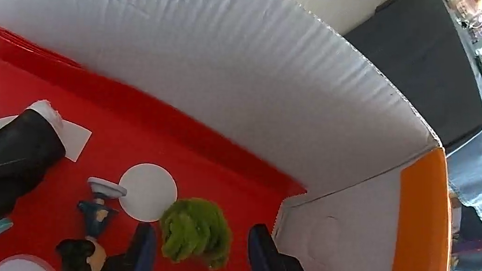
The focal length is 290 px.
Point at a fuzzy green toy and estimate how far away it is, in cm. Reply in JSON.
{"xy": [196, 232], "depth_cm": 13.0}
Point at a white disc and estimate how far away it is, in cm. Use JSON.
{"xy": [148, 192], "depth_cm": 15.2}
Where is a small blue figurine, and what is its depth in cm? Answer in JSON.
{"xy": [98, 209], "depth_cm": 12.5}
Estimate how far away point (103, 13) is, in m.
0.102
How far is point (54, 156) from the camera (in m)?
0.132
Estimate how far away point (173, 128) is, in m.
0.151
